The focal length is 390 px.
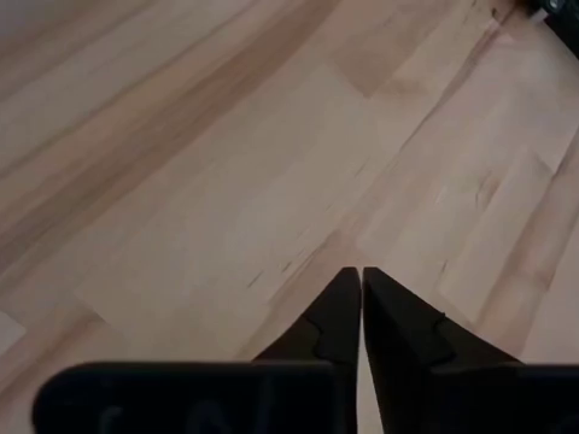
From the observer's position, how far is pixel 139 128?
258 millimetres

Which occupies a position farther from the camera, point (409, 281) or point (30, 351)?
point (409, 281)

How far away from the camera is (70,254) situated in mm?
229

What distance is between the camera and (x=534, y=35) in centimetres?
41.1

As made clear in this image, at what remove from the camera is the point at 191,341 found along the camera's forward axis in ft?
0.772

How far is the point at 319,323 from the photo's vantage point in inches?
2.76

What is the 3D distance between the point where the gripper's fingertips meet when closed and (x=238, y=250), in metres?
0.158

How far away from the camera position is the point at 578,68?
0.423 meters

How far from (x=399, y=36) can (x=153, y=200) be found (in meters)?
0.259

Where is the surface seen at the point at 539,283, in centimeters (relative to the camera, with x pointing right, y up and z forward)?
(22.3, -6.0, 32.6)

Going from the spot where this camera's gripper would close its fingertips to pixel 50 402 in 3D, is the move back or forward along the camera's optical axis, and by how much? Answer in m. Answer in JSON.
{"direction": "back", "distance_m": 0.071}

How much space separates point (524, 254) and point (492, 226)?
0.041 m

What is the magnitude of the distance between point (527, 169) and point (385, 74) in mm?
168

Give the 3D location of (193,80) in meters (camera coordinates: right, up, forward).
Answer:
(-0.065, 0.094, 0.277)

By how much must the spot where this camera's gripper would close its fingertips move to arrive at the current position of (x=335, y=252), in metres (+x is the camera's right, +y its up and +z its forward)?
(0.013, -0.005, 0.169)

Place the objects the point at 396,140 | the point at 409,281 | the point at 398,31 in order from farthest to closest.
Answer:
1. the point at 398,31
2. the point at 396,140
3. the point at 409,281

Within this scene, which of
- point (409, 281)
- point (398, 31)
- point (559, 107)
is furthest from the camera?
point (559, 107)

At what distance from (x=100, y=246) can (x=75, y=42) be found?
13.2cm

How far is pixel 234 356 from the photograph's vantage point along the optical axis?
0.788 ft

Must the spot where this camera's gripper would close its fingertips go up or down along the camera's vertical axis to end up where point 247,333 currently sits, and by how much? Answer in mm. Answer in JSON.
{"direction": "down", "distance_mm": 52}

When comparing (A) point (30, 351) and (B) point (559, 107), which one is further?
(B) point (559, 107)

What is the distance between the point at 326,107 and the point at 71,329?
223 millimetres

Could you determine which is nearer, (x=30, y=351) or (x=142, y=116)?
(x=30, y=351)

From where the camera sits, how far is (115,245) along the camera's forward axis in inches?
9.33

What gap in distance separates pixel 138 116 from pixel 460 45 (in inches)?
11.97

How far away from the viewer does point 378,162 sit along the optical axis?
1.005 ft

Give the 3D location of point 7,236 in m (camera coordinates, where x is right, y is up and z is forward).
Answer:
(-0.150, -0.011, 0.223)
